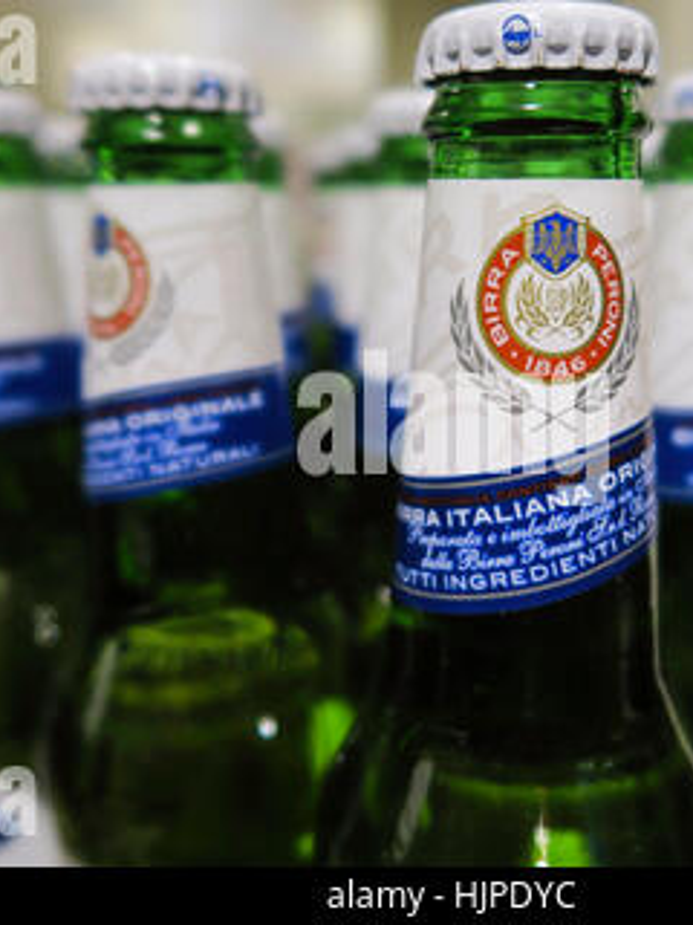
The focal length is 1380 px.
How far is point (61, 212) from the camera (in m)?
0.316
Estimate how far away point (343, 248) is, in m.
0.287
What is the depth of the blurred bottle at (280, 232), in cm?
26.9
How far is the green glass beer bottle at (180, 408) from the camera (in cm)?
21.4
